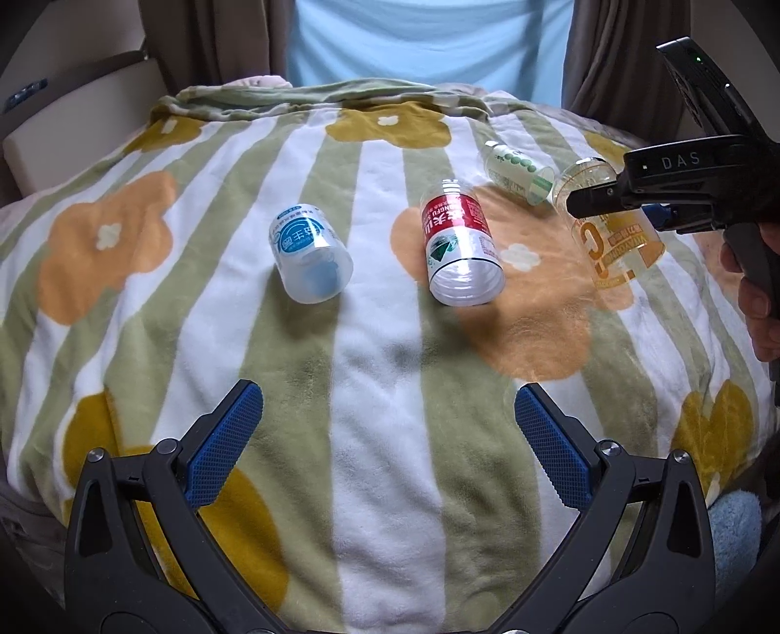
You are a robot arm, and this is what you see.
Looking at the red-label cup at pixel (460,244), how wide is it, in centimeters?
approximately 5.8 cm

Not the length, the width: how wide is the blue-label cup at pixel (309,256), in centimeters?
approximately 5.5 cm

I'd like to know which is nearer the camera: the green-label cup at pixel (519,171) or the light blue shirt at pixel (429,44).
the green-label cup

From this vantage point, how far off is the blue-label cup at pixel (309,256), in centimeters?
approximately 22.4 cm

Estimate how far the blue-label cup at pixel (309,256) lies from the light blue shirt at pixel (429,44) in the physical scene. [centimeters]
approximately 108.0 cm

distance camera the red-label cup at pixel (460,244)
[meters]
approximately 0.229 m

